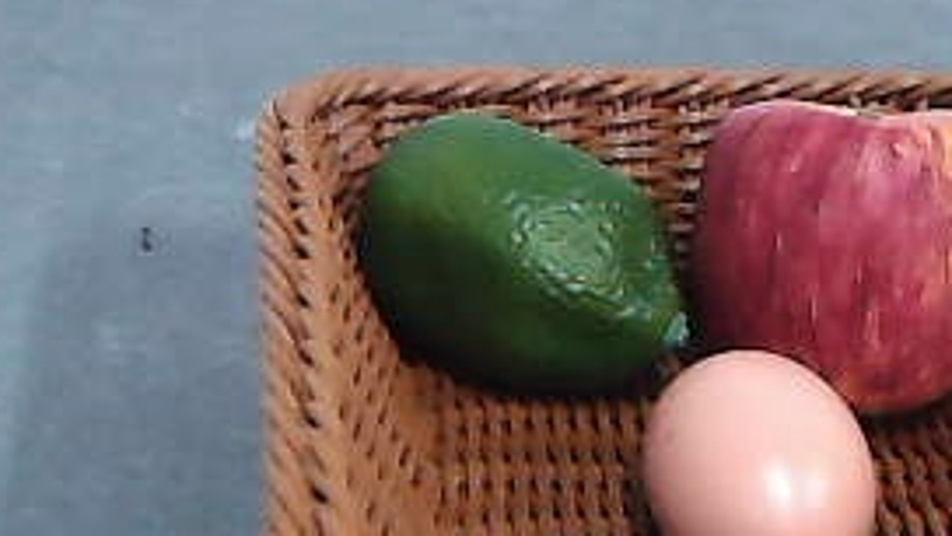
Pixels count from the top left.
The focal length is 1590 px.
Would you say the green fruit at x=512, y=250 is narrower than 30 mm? Nope.
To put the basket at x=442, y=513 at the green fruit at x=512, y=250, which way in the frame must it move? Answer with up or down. Up.
